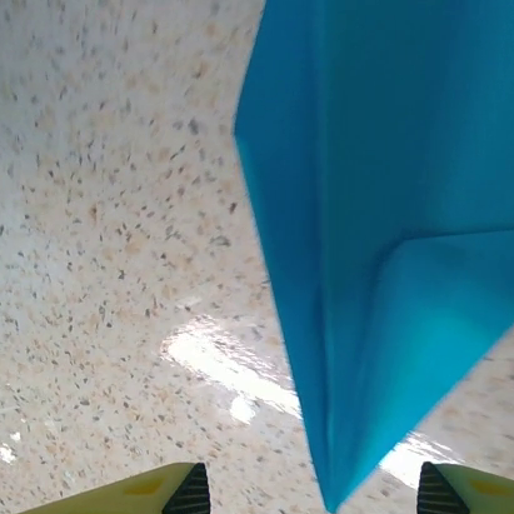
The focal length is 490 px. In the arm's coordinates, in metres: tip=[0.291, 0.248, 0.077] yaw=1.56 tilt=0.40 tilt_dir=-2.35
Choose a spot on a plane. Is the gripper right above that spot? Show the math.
Plane: at (442, 186)
Going straight down, the gripper lands at: (374, 376)
Offset right in the image ≈ 0.018 m
Offset up in the image ≈ 0.058 m
Image right, in the arm's axes = (cos(yaw), sin(yaw)) = (cos(1.56), sin(1.56)) = (0.011, 1.000)
Image up, in the arm's axes = (-sin(yaw), cos(yaw)) = (-1.000, 0.011)
Move = offset right × image right + offset up × image up = 0.018 × (0.011, 1.000) + 0.058 × (-1.000, 0.011) = (-0.058, 0.019) m
Target = tip + move = (0.291, 0.248) + (-0.058, 0.019) = (0.233, 0.267) m
Distance to move = √((-0.058)² + 0.019²) = 0.061 m
Lined up (within 0.02 m)? 0.061 ≥ 0.02, so no
